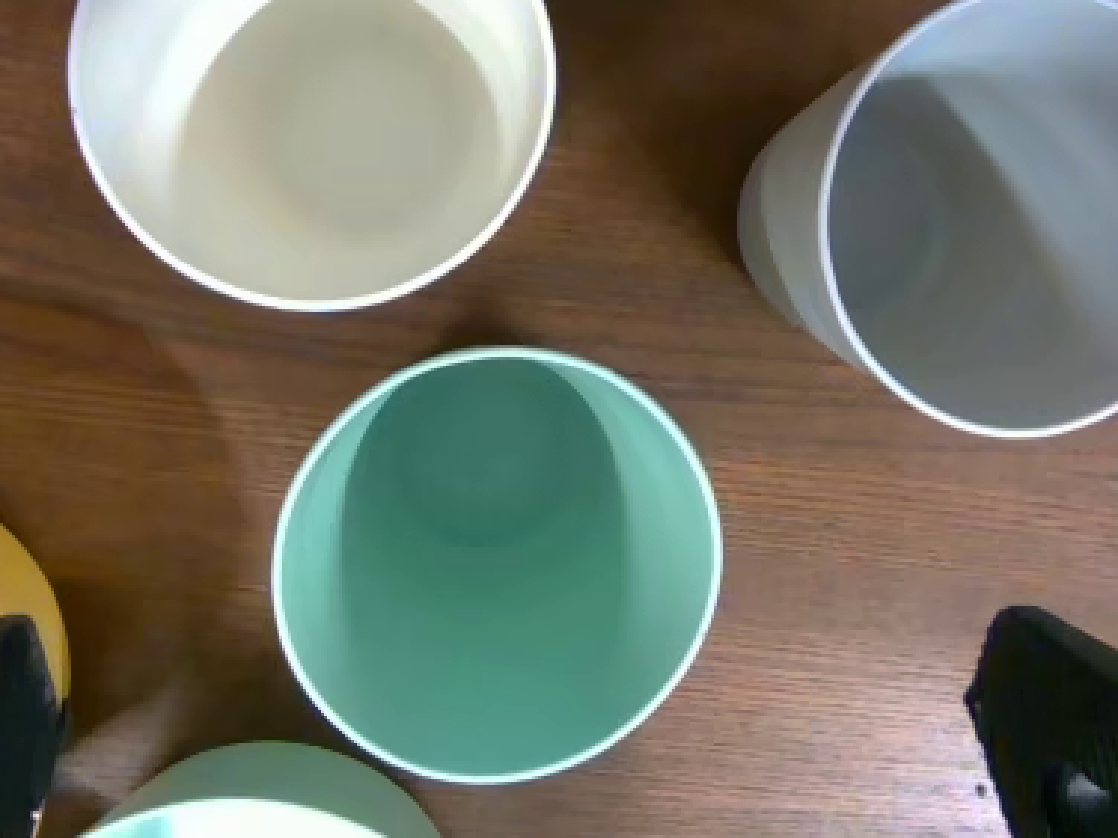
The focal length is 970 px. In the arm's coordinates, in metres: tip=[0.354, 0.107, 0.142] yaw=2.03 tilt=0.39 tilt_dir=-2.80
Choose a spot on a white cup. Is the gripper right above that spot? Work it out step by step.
White cup: at (994, 191)
Where the gripper would land: (494, 415)
Gap right in the picture ≈ 0.118 m
Gap up in the picture ≈ 0.056 m
Picture right, in the arm's axes = (cos(yaw), sin(yaw)) = (cos(2.03), sin(2.03)) = (-0.443, 0.896)
Picture up, in the arm's axes = (-sin(yaw), cos(yaw)) = (-0.896, -0.443)
Move = gap right · picture right + gap up · picture up = 0.118 · (-0.443, 0.896) + 0.056 · (-0.896, -0.443) = (-0.102, 0.081) m
New position = tip + move = (0.354, 0.107) + (-0.102, 0.081) = (0.252, 0.188) m
Distance to move = √((-0.102)² + 0.081²) = 0.130 m
Lined up (within 0.02 m)? 0.130 ≥ 0.02, so no
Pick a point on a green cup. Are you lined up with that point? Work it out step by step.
Green cup: at (501, 527)
Where the gripper would land: (494, 415)
Gap right in the picture ≈ 0.002 m
Gap up in the picture ≈ -0.029 m
Picture right, in the arm's axes = (cos(yaw), sin(yaw)) = (cos(2.03), sin(2.03)) = (-0.443, 0.896)
Picture up, in the arm's axes = (-sin(yaw), cos(yaw)) = (-0.896, -0.443)
Move = gap right · picture right + gap up · picture up = 0.002 · (-0.443, 0.896) + (-0.029) · (-0.896, -0.443) = (0.025, 0.015) m
New position = tip + move = (0.354, 0.107) + (0.025, 0.015) = (0.379, 0.122) m
Distance to move = √(0.025² + 0.015²) = 0.029 m
Lined up (within 0.02 m)? 0.029 ≥ 0.02, so no
